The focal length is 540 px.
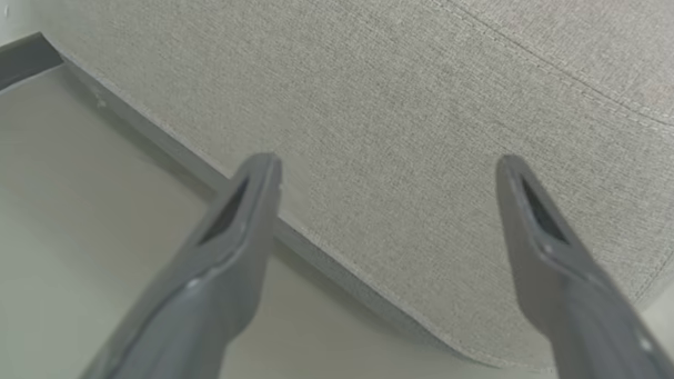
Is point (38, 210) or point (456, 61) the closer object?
point (456, 61)

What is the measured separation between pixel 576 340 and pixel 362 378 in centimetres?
42.8

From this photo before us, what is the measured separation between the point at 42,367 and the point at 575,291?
0.446 m

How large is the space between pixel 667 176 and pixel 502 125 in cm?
9.4

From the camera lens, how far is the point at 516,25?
0.930 ft

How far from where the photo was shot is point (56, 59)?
604 mm

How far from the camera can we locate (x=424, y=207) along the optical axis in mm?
336

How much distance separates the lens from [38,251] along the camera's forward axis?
1.581 feet

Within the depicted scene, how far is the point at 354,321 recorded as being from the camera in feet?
1.692

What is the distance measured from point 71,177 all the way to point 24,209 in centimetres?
5.0

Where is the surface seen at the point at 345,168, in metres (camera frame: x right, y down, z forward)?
(0.007, -0.014, 0.355)

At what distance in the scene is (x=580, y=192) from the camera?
11.29 inches

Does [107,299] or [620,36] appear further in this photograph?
[107,299]

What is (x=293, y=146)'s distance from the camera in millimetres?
371

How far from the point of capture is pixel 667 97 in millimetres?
278

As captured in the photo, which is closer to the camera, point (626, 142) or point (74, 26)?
point (626, 142)

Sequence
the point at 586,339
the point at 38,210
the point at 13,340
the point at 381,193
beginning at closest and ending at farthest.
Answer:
the point at 586,339, the point at 381,193, the point at 13,340, the point at 38,210

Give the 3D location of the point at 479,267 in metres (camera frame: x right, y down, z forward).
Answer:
(0.091, 0.049, 0.341)

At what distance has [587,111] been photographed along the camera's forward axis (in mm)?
276

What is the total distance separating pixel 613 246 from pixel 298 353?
0.288m

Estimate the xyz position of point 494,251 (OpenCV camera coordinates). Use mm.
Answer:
(97, 38, 327)

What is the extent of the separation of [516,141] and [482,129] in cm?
2.0

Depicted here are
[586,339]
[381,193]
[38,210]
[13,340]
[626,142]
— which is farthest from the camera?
[38,210]
